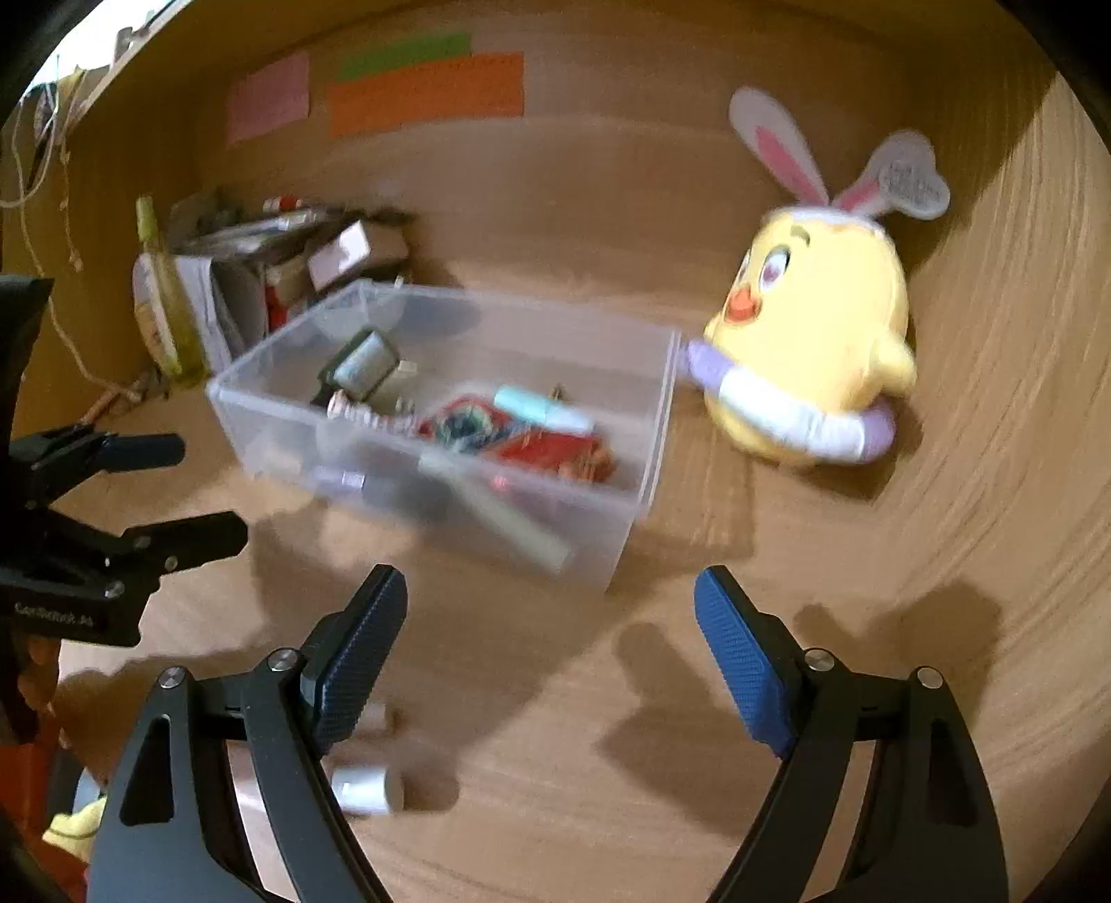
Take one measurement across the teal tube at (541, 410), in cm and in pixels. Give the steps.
Real size ≈ 7.6 cm
Endpoints: (493, 396), (595, 426)
Apparent size = √((595 − 493)² + (426 − 396)²) = 106 px
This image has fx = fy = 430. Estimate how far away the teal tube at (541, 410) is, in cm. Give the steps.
Depth = focal length × real size / apparent size = 430 × 7.6 / 106 = 30.8 cm
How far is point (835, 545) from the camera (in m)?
0.225
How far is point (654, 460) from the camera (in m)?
0.168
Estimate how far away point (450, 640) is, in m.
0.184
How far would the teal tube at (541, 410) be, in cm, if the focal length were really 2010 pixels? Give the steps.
Depth = focal length × real size / apparent size = 2010 × 7.6 / 106 = 144.1 cm
